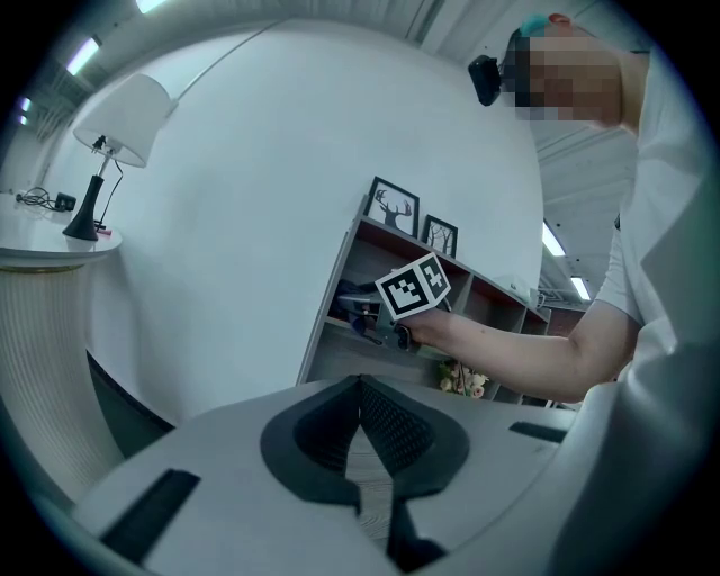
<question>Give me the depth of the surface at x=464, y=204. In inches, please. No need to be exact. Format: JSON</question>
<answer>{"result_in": 21}</answer>
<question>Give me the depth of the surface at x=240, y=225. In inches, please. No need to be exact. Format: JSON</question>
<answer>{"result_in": 16}</answer>
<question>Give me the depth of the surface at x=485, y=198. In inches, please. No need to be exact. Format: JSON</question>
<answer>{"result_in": 21}</answer>
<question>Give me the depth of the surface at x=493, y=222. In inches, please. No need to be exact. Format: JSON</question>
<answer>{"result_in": 22}</answer>
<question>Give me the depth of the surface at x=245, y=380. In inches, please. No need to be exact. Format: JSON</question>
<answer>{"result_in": 17}</answer>
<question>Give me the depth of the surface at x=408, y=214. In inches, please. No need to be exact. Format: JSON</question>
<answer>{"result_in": 17}</answer>
